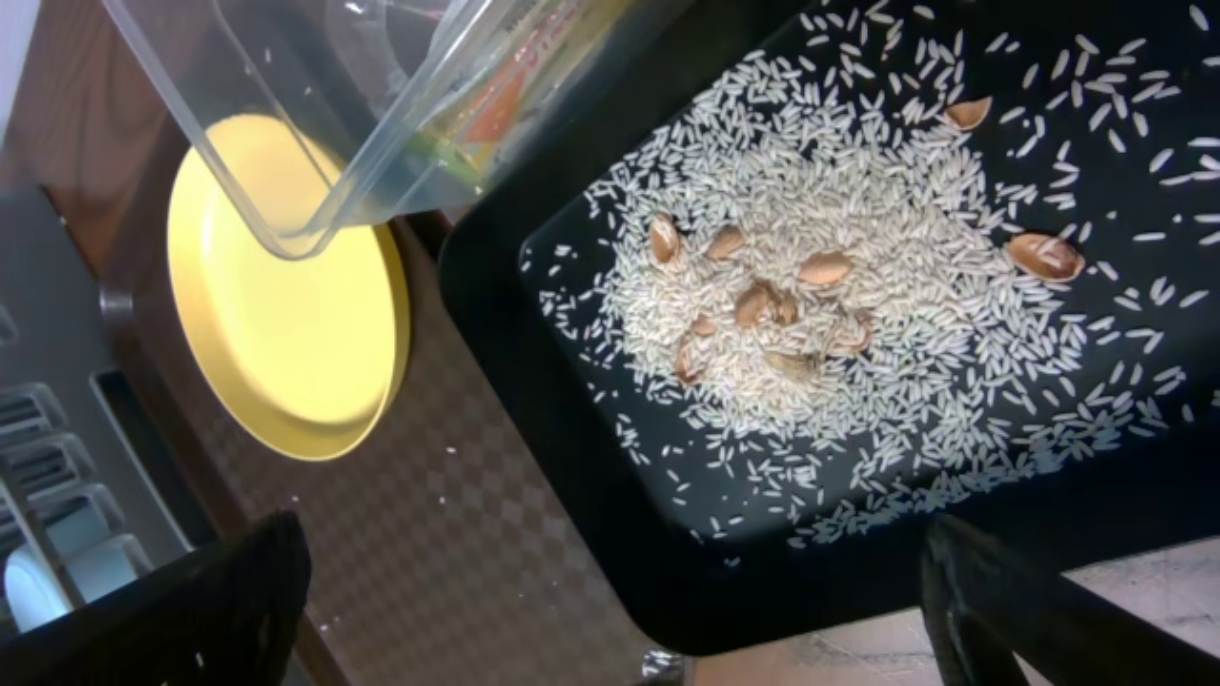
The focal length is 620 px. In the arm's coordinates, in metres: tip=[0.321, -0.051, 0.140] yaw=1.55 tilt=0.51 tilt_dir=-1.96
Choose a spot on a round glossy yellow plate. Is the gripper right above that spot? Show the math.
Round glossy yellow plate: at (298, 324)
Where the gripper would land: (795, 346)
Error right in the picture ~ -0.275 m
Error up in the picture ~ -0.023 m (as if seen from straight overhead; perspective puts the point's pixel above the landing spot)
Picture right, in the arm's axes = (cos(yaw), sin(yaw)) = (cos(1.55), sin(1.55)) = (0.021, 1.000)
Picture up, in the arm's axes = (-sin(yaw), cos(yaw)) = (-1.000, 0.021)
Move = error right * picture right + error up * picture up = -0.275 * (0.021, 1.000) + (-0.023) * (-1.000, 0.021) = (0.017, -0.275) m
Goal = tip + move = (0.321, -0.051) + (0.017, -0.275) = (0.338, -0.326) m
Distance to move = sqrt(0.017**2 + (-0.275)**2) = 0.276 m
Lined up (within 0.02 m)? 0.276 >= 0.02, so no
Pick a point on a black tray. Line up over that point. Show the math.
Black tray: at (1125, 504)
Where the gripper would land: (795, 346)
Error right in the picture ~ 0.098 m
Error up in the picture ~ -0.032 m
Picture right, in the arm's axes = (cos(yaw), sin(yaw)) = (cos(1.55), sin(1.55)) = (0.021, 1.000)
Picture up, in the arm's axes = (-sin(yaw), cos(yaw)) = (-1.000, 0.021)
Move = error right * picture right + error up * picture up = 0.098 * (0.021, 1.000) + (-0.032) * (-1.000, 0.021) = (0.034, 0.097) m
Goal = tip + move = (0.321, -0.051) + (0.034, 0.097) = (0.355, 0.046) m
Distance to move = sqrt(0.034**2 + 0.097**2) = 0.103 m
Lined up before moving (within 0.02 m)? 0.103 >= 0.02, so no
